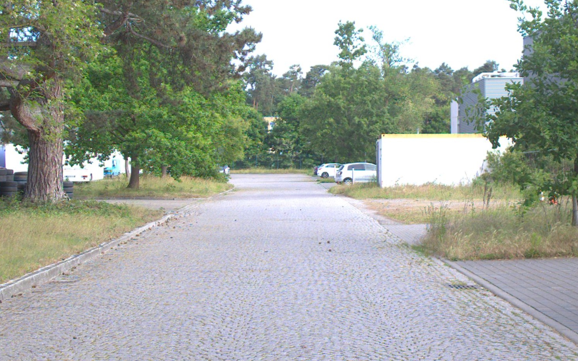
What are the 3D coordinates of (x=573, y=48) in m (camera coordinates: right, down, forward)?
(4.97, -2.30, 23.57)

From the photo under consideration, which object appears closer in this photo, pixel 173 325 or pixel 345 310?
pixel 173 325

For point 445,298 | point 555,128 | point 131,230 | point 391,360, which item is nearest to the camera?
point 391,360

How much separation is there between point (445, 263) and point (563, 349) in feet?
34.0

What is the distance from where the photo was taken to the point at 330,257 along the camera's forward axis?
2254 cm

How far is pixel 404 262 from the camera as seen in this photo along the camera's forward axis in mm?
21668

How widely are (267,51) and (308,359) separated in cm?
3088

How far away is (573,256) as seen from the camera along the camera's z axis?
22377 millimetres

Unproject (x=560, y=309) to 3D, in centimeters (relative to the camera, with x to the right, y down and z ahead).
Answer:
(307, 145, 1530)

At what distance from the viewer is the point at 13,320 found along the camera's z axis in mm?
13850

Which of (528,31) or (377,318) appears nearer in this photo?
(377,318)

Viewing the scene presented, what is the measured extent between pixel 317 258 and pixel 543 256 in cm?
378

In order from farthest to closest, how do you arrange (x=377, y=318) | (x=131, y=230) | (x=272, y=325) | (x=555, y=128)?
(x=131, y=230) → (x=555, y=128) → (x=377, y=318) → (x=272, y=325)

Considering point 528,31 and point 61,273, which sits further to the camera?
point 528,31

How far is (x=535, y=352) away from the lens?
454 inches

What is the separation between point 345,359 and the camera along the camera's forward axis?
34.9ft

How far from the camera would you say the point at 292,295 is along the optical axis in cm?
1594

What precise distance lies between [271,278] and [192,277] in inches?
44.5

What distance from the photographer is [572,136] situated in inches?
903

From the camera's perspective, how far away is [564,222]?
2679 cm

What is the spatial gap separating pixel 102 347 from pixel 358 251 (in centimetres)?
1312

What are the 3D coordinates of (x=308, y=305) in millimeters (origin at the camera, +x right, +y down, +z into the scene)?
(208, 1366, 14725)

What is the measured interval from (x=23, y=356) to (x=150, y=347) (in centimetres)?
108
